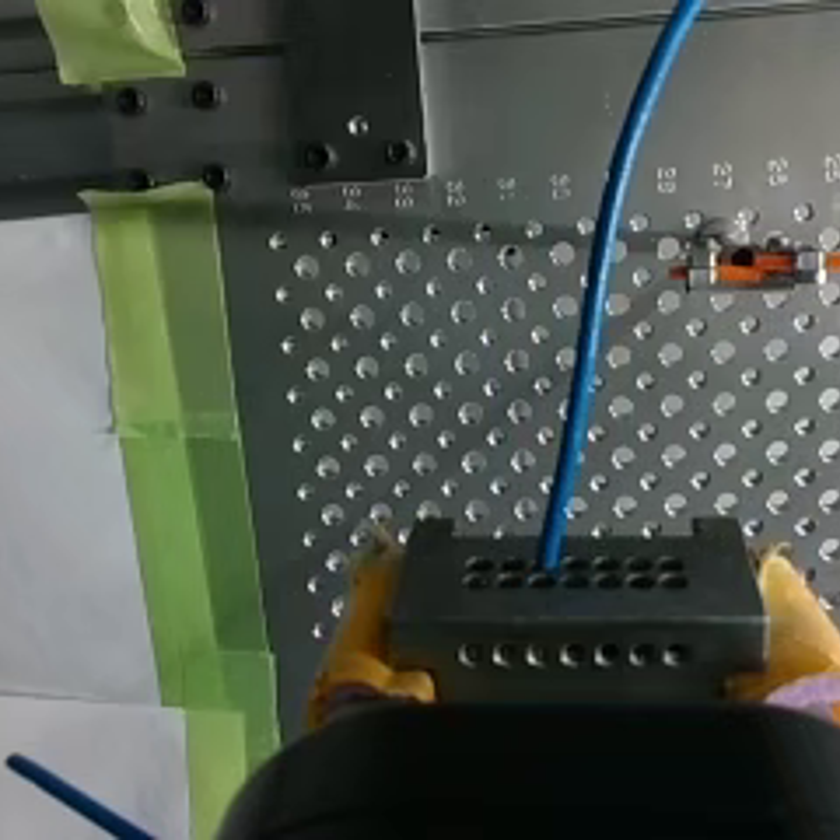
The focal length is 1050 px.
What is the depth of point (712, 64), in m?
0.380
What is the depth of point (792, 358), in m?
0.400
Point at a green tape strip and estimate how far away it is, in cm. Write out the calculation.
Location: (113, 36)
Endpoints: (54, 42), (176, 42)
Apparent size = 176 − 54 = 122 px
Real size ≈ 4.8 cm
Depth = focal length × real size ÷ apparent size = 1050 × 4.8 ÷ 122 = 41.3 cm
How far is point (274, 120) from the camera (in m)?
0.398
